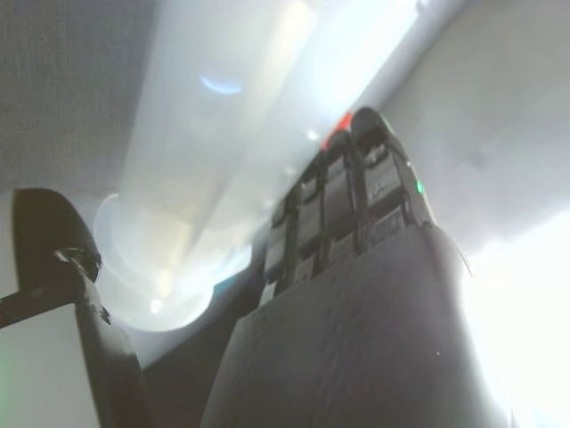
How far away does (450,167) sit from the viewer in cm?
40.9

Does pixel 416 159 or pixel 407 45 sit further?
pixel 416 159

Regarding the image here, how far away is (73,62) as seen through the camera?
0.328 ft

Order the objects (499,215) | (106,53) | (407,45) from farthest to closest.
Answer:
(499,215)
(407,45)
(106,53)

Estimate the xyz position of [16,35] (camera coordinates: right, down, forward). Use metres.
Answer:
(-0.086, -0.057, 0.083)

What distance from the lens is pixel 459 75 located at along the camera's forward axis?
1.170 feet

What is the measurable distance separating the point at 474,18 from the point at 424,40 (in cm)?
7.1

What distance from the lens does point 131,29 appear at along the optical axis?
10.5cm

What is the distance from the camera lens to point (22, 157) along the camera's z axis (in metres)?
0.112

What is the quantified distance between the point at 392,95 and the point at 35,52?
14.71 inches

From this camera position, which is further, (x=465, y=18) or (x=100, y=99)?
(x=465, y=18)

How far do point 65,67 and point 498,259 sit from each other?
0.513m

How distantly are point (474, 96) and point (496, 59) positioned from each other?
0.144 feet

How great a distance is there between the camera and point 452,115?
0.379 meters

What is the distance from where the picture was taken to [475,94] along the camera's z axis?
0.360m

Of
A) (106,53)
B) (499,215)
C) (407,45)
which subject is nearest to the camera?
(106,53)

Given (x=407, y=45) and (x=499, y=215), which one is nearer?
(x=407, y=45)

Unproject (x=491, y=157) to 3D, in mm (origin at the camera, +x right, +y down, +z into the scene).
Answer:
(245, -93, 384)

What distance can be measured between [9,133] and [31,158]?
14mm

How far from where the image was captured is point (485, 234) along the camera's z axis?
43.1 cm

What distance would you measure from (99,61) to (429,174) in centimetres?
40.9

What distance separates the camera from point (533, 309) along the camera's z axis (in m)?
0.455

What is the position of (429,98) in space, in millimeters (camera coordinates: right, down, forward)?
(162, -168, 381)
